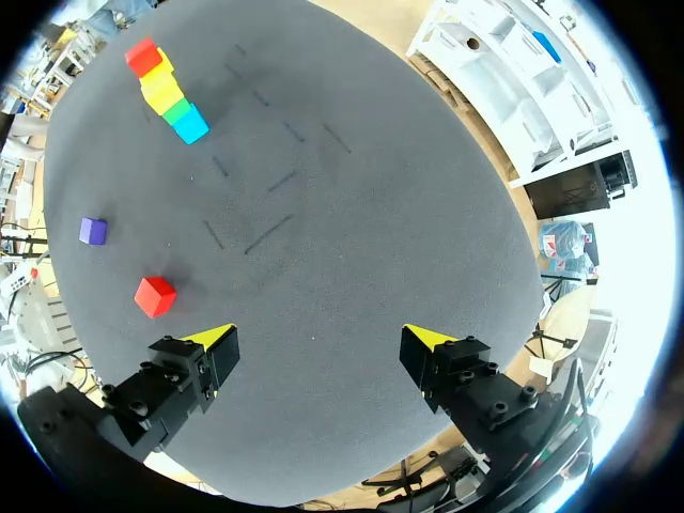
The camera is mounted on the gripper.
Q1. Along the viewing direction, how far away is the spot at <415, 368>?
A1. 88 mm

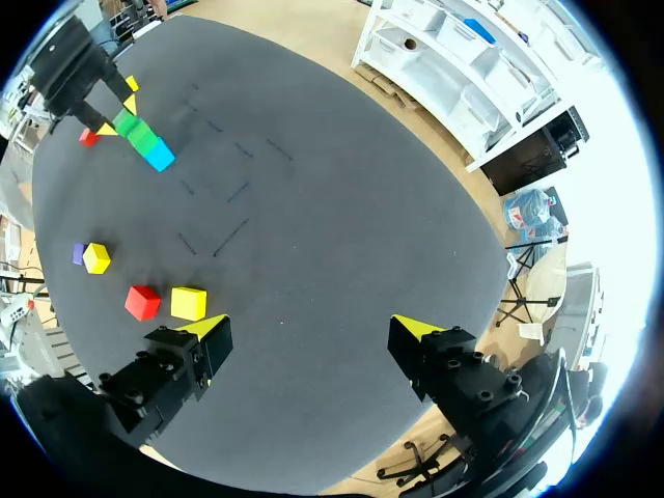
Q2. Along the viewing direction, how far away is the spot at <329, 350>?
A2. 229 mm

